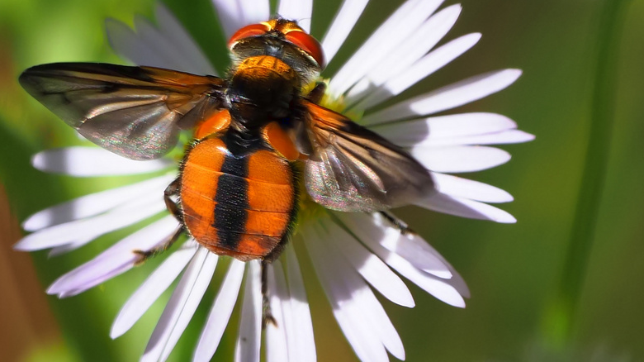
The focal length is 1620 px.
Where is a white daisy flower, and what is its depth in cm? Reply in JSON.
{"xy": [319, 231], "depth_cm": 6.4}
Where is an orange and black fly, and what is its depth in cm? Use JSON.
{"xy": [237, 140], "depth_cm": 5.9}
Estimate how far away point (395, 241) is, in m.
0.060
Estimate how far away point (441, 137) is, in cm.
6.0
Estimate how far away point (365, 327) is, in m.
0.058
